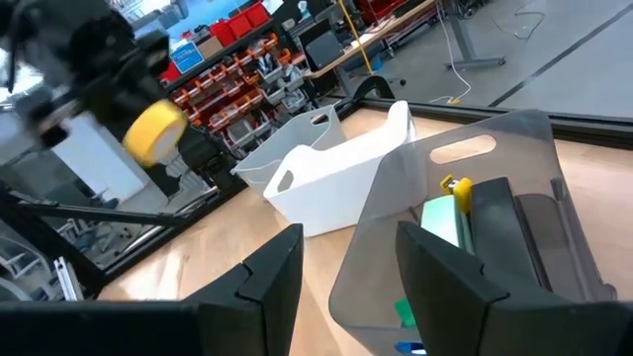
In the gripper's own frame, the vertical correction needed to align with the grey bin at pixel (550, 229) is 67 millimeters down.
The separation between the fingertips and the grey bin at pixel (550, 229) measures 218 millimeters.
